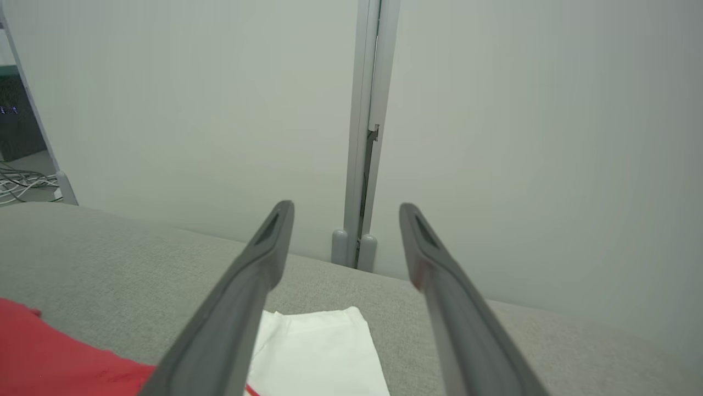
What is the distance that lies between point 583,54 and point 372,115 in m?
0.342

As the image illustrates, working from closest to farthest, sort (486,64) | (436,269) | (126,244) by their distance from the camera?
(436,269)
(126,244)
(486,64)

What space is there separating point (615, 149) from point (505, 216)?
0.671ft

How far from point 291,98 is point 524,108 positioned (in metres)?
0.425

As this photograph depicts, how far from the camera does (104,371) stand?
7.75 inches

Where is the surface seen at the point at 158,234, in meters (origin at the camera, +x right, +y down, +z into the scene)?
(-0.294, 0.063, 0.406)

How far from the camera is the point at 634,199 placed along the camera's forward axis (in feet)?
1.474

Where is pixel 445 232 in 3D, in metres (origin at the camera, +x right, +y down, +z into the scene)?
(0.207, 0.084, 0.579)

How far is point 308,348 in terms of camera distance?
0.806 ft

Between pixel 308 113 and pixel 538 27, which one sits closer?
pixel 538 27

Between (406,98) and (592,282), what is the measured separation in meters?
0.539

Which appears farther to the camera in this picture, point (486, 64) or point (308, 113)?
point (308, 113)

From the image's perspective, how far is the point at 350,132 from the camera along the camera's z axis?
0.539 m

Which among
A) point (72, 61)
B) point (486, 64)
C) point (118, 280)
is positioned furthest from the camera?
point (72, 61)

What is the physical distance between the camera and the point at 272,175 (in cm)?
63.0

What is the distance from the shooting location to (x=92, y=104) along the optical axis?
27.11 inches

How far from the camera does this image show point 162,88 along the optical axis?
2.008 feet

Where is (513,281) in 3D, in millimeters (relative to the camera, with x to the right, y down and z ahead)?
(363, 195, 585)

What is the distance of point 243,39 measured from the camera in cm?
51.6

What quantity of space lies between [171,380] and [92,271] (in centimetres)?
38.6

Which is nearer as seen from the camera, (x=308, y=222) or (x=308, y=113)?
(x=308, y=113)

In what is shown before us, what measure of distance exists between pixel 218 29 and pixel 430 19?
0.402 m

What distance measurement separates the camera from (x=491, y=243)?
22.12 inches
